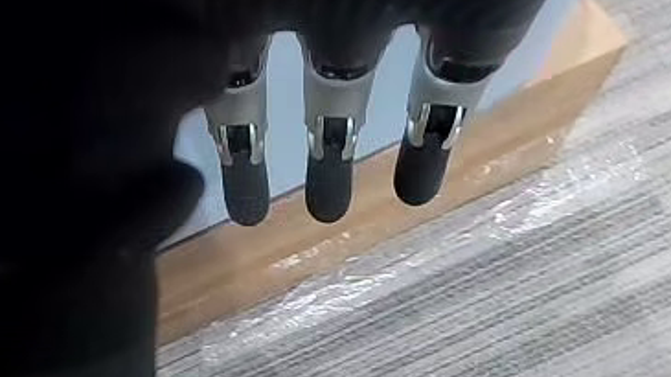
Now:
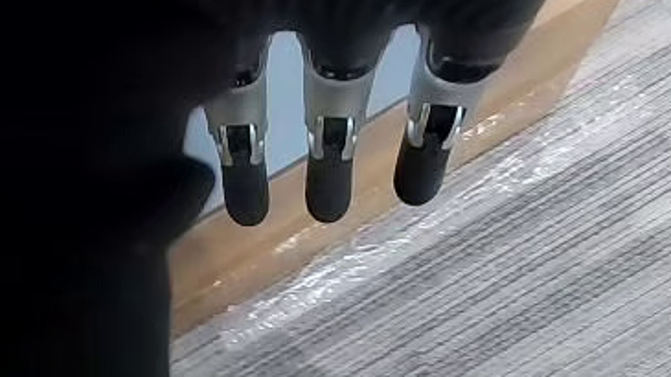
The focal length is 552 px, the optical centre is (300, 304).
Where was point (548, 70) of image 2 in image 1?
[541, 128]
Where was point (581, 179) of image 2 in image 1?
[569, 233]
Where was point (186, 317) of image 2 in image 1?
[171, 328]
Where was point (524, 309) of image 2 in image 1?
[498, 355]
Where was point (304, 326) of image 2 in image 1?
[282, 349]
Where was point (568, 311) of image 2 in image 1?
[540, 362]
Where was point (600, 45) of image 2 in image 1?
[603, 102]
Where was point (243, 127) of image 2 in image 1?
on the gripper
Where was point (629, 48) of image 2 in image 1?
[632, 109]
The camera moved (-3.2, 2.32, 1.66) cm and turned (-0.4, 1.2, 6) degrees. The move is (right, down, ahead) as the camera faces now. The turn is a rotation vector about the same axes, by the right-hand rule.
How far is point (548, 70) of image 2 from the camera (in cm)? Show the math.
Same point in image 1: (541, 128)
Lens distortion: small
Without the rotation = (541, 128) rotated by (0.4, -1.2, -6) degrees = (508, 102)
Disparity in x = 508 − 548 = -40 px
Pixels from centre = 508 − 300 = 208 px
Depth = (focal length × move right − pixels from centre × move ahead) ÷ disparity = (552 × (-3.2) − 208 × 1.66) ÷ (-40) = (-1766.4 − 345.28) ÷ (-40) = -2111.68 ÷ (-40) = 52.8 cm
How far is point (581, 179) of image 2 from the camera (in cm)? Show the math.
Same point in image 1: (569, 233)
Lens distortion: small
Without the rotation = (569, 233) rotated by (0.4, -1.2, -6) degrees = (546, 203)
Disparity in x = 546 − 581 = -35 px
Pixels from centre = 546 − 300 = 246 px
Depth = (focal length × move right − pixels from centre × move ahead) ÷ disparity = (552 × (-3.2) − 246 × 1.66) ÷ (-35) = (-1766.4 − 408.36) ÷ (-35) = -2174.76 ÷ (-35) = 62.1 cm
